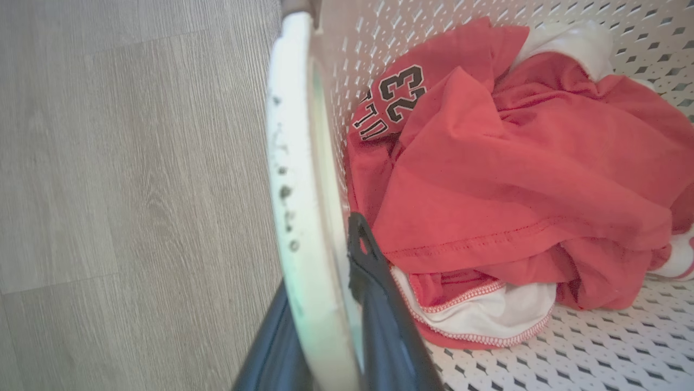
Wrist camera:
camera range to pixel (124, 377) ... 35.6 cm
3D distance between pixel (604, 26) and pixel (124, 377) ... 66.5 cm
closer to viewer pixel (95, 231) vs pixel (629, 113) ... pixel (629, 113)
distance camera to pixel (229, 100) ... 36.9 cm
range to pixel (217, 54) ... 37.3 cm
